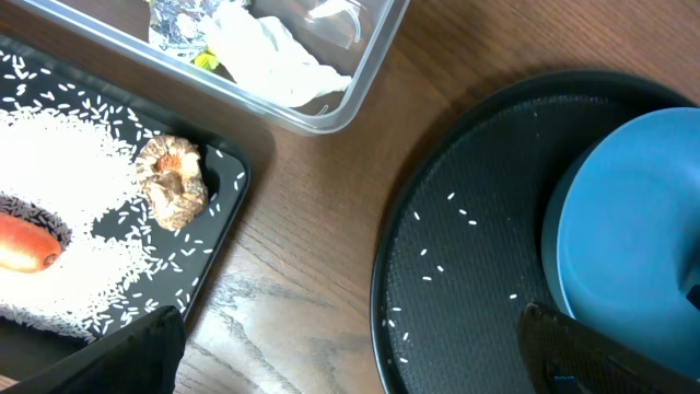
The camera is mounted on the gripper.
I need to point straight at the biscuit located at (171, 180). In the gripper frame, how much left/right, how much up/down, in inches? 4.8 inches to the left; 0.9 inches down
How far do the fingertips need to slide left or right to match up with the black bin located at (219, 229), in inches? 3.9 inches to the left
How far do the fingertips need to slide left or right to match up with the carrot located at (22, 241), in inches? 8.5 inches to the left
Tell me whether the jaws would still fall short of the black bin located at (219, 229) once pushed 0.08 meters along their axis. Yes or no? yes
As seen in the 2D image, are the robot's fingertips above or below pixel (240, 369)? above
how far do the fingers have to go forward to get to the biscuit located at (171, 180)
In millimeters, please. 149 millimeters
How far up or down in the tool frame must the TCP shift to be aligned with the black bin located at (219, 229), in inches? 2.5 inches down
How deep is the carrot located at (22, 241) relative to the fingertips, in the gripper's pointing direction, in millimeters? 121 millimeters
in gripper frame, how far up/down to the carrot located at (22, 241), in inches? 2.1 inches down
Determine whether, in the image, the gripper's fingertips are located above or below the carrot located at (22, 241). below
